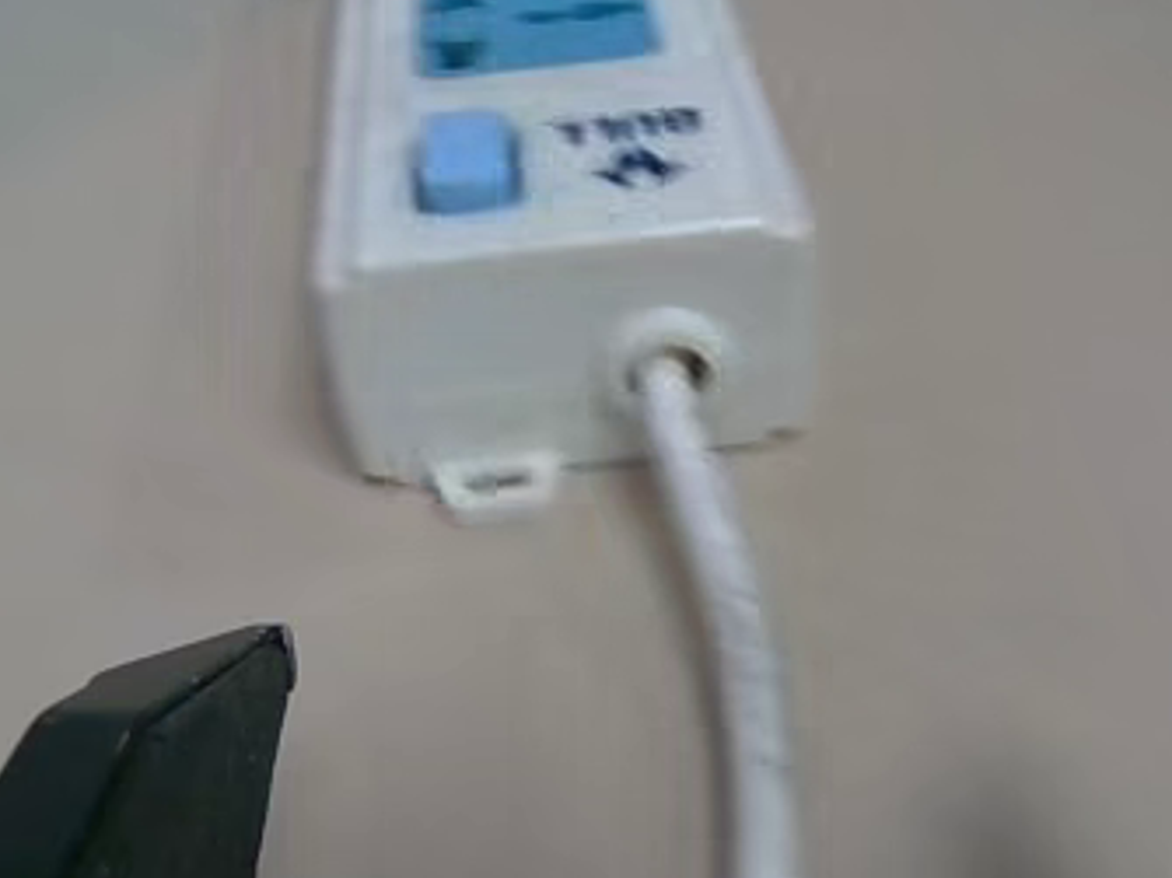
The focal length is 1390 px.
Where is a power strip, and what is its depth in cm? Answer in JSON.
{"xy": [558, 183], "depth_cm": 16.1}
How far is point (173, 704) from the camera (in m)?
0.08
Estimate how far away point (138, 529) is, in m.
0.18
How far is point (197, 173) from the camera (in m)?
0.24
